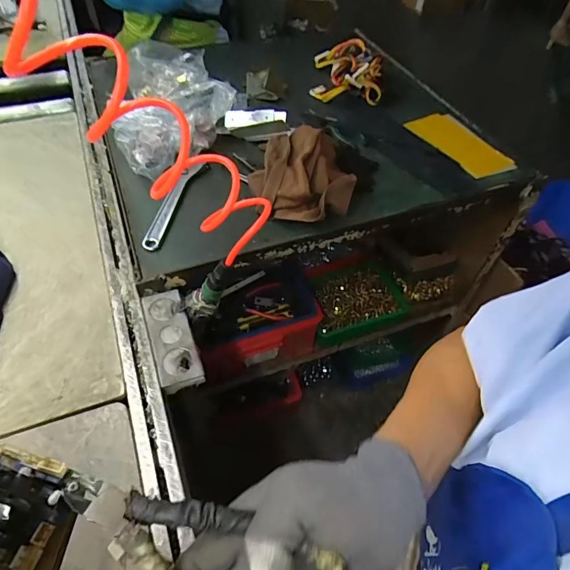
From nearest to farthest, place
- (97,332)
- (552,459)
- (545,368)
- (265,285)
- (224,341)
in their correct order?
(552,459), (545,368), (97,332), (224,341), (265,285)

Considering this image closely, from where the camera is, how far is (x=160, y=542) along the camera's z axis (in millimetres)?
403

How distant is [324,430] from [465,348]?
0.89 m

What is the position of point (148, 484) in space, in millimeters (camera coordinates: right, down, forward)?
(-149, 217, 439)

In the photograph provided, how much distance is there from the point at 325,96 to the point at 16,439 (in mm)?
924

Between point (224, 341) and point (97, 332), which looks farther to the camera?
point (224, 341)

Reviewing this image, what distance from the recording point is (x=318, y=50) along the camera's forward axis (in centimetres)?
113.8

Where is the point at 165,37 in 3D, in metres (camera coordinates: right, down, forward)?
(-0.384, -0.796, 1.320)

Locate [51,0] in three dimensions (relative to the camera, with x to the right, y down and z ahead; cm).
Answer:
(-73.7, -90.0, 129.1)

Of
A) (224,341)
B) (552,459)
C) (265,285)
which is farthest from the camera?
(265,285)

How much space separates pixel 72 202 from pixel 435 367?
2.257 feet

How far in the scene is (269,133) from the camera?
81.3 cm

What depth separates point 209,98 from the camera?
784mm

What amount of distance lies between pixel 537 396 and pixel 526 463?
0.04 metres

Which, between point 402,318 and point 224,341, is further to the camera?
point 402,318

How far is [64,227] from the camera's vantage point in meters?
0.70

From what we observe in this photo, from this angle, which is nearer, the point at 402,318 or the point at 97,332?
the point at 97,332

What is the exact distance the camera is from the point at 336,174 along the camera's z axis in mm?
773

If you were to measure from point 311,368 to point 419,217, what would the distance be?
713 millimetres

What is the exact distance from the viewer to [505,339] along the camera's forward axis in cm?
31.6

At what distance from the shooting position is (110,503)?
21.7 cm

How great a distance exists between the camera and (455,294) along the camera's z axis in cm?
106.0

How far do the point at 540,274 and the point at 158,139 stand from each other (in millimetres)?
1321
